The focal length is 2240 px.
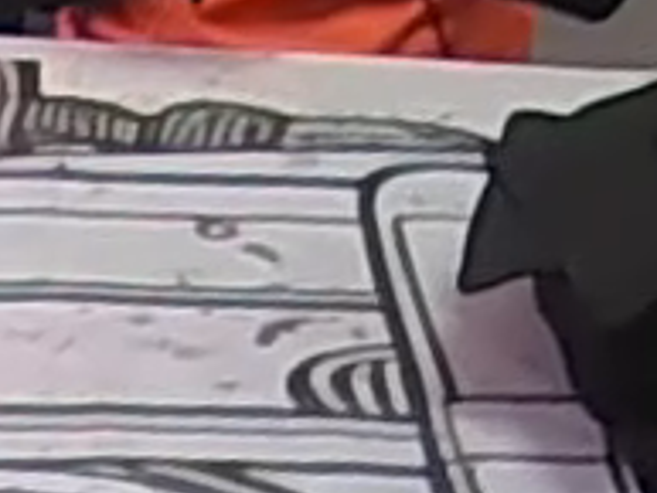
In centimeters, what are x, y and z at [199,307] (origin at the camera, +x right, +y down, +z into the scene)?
(-6.0, 2.9, 104.5)

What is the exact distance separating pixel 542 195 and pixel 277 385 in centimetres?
15.7

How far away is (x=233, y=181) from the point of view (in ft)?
3.97

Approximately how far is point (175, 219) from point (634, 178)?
0.26 meters

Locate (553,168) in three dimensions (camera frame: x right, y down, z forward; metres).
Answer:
(0.105, -0.036, 1.047)

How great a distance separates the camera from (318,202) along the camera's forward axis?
1.18 metres

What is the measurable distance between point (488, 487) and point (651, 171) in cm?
17.0

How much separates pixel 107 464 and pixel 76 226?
244 mm

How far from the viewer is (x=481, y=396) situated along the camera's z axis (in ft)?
3.27

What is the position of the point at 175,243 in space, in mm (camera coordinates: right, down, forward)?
(-76, -2, 1116)

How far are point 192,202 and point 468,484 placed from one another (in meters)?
0.31

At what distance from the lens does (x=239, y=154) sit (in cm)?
124.8

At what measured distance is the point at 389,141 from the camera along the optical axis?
127.8cm

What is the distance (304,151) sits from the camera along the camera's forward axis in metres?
1.26

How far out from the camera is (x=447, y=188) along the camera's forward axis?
121.1 cm

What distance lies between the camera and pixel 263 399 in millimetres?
973
